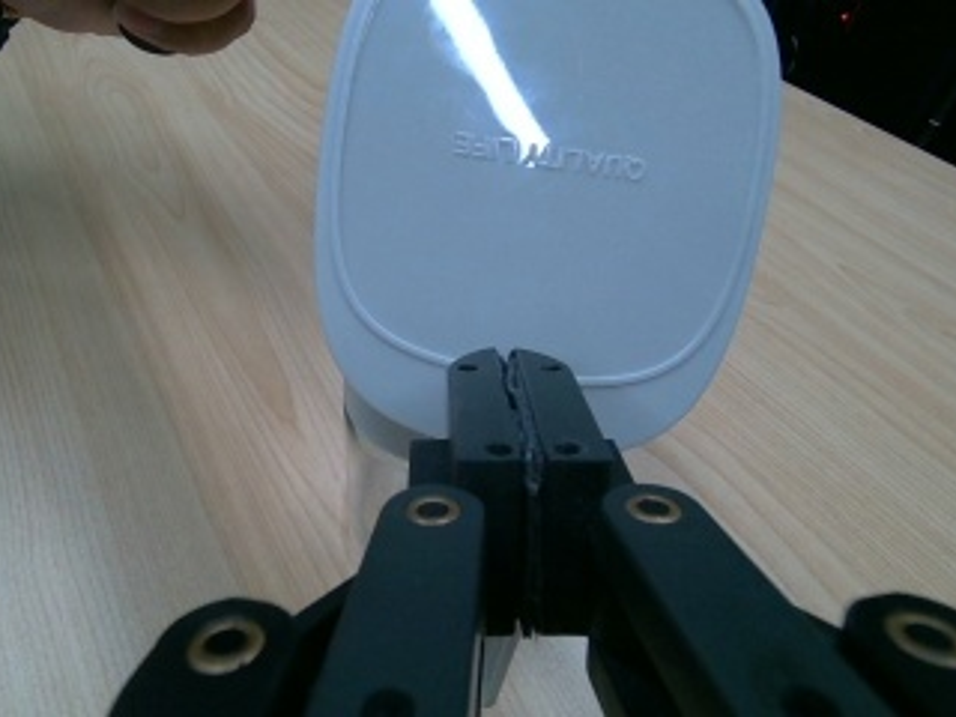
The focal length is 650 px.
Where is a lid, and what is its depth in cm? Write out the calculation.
Position in the image: (551, 147)
Endpoints: (318, 222), (760, 222)
Size in the image = 760 - 318 = 442 px
True size ≈ 8.7 cm
Depth = focal length × true size / size in the image = 650 × 8.7 / 442 = 12.8 cm
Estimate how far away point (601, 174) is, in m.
0.125
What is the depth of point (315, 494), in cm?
22.2
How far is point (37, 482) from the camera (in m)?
0.214
